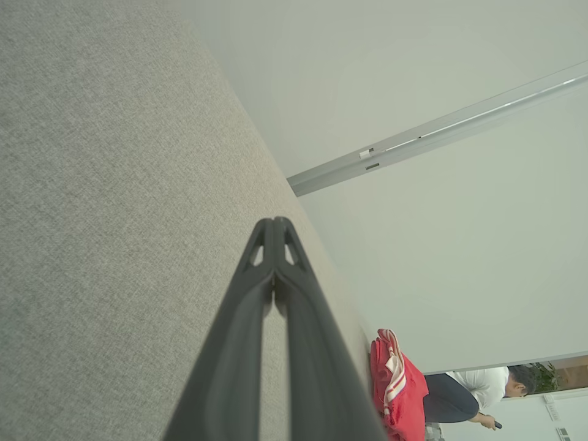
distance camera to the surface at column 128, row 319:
17 cm
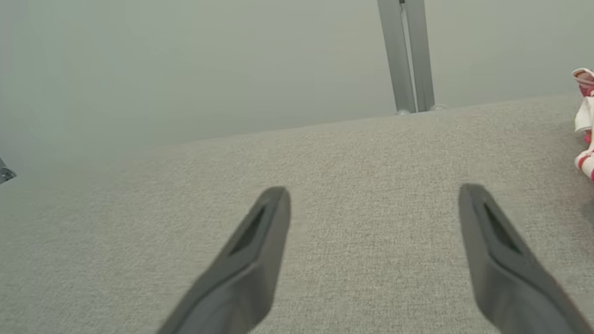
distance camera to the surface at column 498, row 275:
8 cm
